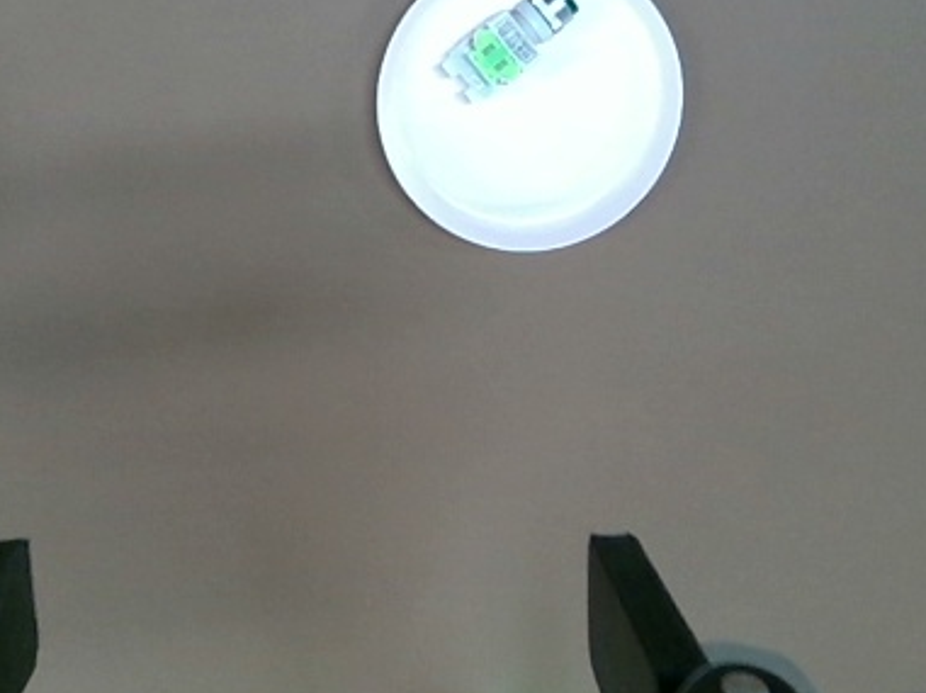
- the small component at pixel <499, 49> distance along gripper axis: 0.398 m
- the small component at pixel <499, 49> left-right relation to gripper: right
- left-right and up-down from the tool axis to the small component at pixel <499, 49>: 0.088 m to the right, 0.109 m up
